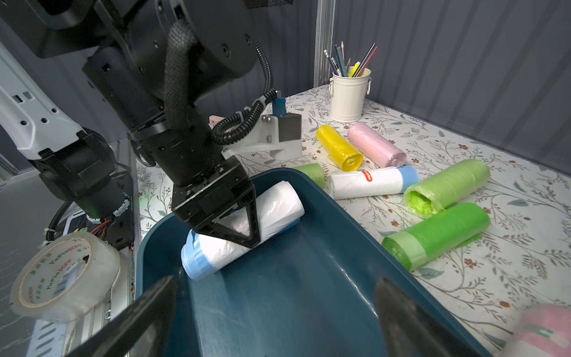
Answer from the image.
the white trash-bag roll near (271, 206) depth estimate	9.1 inches
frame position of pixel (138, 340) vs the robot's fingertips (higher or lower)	lower
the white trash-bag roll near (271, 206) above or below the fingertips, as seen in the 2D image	above
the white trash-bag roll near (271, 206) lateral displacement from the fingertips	left: 0.3 inches
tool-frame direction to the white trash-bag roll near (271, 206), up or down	down
